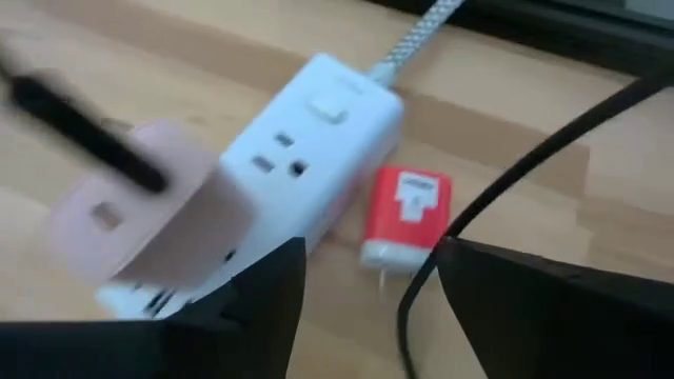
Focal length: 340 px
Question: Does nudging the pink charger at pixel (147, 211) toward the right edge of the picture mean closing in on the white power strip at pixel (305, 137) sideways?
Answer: yes

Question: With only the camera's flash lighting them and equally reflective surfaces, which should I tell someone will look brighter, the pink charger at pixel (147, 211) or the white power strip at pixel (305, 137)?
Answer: the pink charger

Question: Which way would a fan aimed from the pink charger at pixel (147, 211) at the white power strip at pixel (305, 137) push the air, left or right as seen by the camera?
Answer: right

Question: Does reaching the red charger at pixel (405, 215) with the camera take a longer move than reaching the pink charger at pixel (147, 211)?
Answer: yes

